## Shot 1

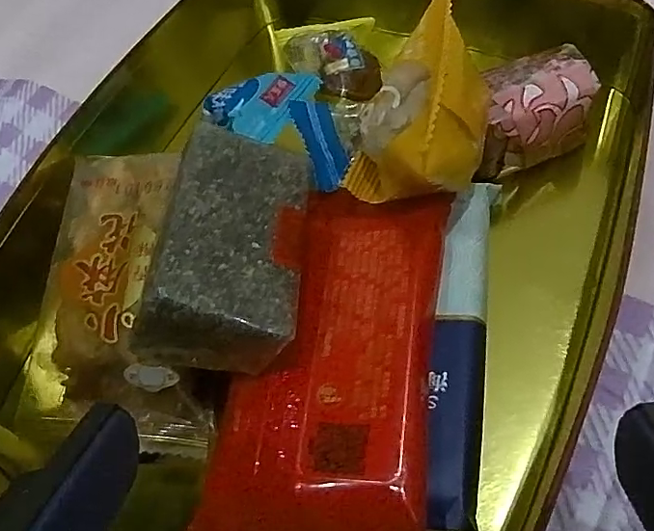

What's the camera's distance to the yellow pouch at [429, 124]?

145 mm

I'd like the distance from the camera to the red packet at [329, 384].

145 mm

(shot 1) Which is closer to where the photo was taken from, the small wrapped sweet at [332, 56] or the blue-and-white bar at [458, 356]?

The blue-and-white bar

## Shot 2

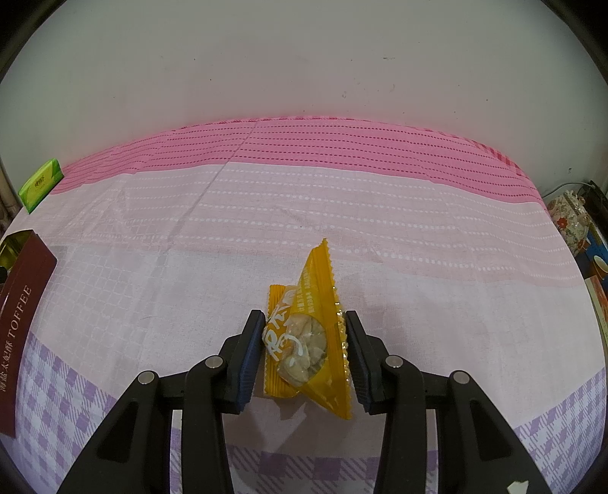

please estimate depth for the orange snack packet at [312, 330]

83 mm

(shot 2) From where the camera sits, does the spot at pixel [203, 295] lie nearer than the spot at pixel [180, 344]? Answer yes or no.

No

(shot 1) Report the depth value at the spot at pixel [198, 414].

149 mm

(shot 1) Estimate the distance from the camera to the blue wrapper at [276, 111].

200 mm

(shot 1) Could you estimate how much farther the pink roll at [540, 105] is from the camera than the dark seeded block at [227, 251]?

41 mm

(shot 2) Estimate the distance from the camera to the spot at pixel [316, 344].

79 mm

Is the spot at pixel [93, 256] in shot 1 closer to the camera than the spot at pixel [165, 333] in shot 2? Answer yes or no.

No

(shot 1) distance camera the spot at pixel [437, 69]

148 mm

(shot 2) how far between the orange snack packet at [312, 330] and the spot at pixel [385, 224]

123 mm

